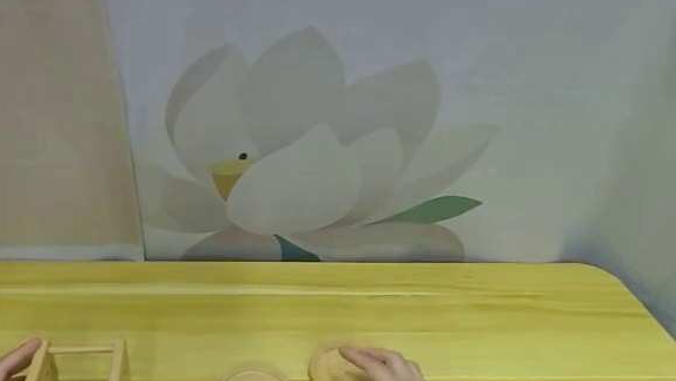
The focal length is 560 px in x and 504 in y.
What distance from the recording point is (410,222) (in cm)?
72.8

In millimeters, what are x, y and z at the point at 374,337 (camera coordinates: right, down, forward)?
(38, 176, 623)

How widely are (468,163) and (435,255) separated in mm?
155

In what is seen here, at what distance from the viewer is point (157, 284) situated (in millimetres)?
648

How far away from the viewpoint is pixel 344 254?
738mm

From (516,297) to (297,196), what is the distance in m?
0.294

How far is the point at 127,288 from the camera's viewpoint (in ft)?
2.069

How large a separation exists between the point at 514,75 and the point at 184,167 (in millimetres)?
360

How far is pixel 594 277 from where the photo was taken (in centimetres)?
76.9

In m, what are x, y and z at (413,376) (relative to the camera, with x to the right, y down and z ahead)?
(0.065, 0.181, 0.511)

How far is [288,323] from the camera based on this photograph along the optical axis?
62.3 centimetres

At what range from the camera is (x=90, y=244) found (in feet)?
2.123

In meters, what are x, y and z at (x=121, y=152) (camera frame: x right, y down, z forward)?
(-0.229, -0.045, 0.572)

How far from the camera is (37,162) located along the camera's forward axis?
1.843 feet

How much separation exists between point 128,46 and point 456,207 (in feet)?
1.419

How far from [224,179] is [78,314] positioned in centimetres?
23.5

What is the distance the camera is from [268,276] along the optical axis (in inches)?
27.12
